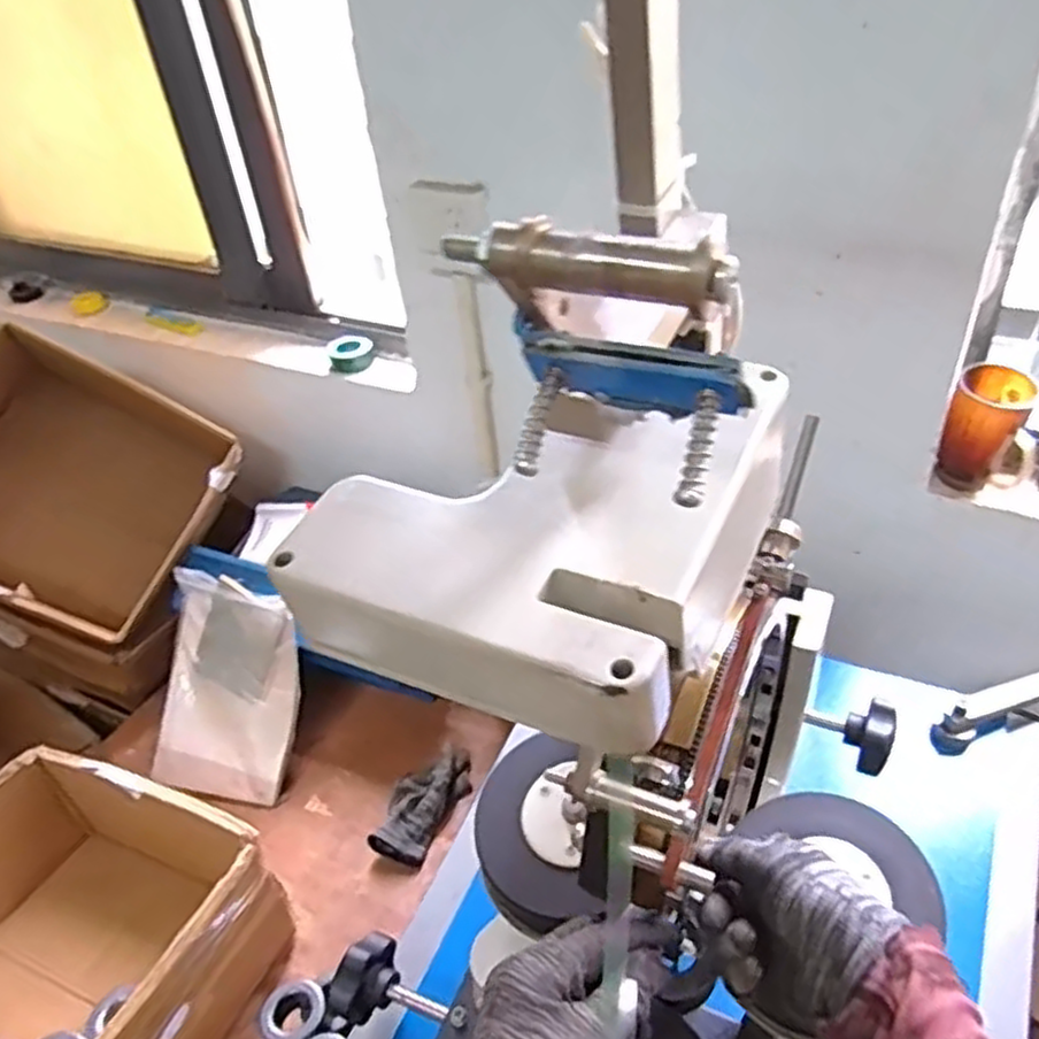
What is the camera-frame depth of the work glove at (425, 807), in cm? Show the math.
Edge pixels: (459, 749), (386, 859)
True size across the line of sight ≈ 16.4 cm
Apparent size = √((459 − 386)² + (859 − 749)²) = 132 px
Focal length ≈ 820 px
Depth = focal length × true size ÷ apparent size = 820 × 16.4 ÷ 132 = 101.9 cm
